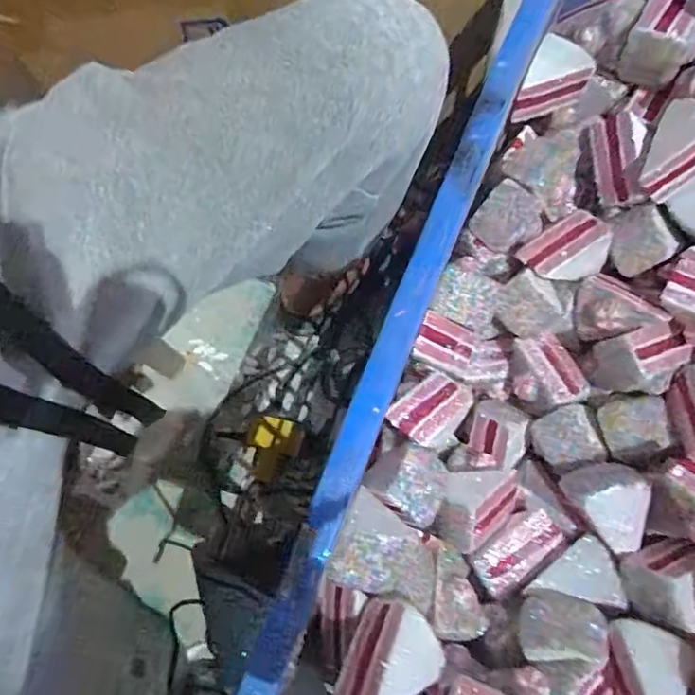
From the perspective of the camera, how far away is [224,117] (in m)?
0.351

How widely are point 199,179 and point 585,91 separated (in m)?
0.452

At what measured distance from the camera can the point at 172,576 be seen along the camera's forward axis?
2.457 ft

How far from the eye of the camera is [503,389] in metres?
0.631

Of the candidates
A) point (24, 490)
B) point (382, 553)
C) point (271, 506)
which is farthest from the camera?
point (271, 506)

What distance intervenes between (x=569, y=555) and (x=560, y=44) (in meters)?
0.519

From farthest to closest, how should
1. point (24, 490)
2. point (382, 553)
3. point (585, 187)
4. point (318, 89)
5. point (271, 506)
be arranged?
point (271, 506) > point (585, 187) > point (382, 553) > point (24, 490) > point (318, 89)

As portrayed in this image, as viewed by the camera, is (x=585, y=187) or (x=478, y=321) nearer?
(x=478, y=321)

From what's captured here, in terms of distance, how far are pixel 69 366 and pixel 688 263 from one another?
57.4 cm

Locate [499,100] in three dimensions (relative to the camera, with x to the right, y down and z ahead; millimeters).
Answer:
(124, -202, 452)

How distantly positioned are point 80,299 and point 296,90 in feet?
0.681

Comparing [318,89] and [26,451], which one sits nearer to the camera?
[318,89]

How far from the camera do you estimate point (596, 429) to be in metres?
0.563

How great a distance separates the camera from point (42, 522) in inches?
15.32

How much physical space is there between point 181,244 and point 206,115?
89mm

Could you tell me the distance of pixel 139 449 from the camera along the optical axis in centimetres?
78.9

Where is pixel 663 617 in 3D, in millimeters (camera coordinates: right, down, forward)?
(270, 232, 474)

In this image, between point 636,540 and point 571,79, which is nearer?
point 636,540

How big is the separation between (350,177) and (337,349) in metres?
0.468

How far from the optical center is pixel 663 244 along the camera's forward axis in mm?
566

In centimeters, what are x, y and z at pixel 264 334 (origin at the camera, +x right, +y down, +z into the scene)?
(-12.6, -1.9, 83.9)

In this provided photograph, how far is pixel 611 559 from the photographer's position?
1.653 feet

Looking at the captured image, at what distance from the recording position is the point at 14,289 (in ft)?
1.275
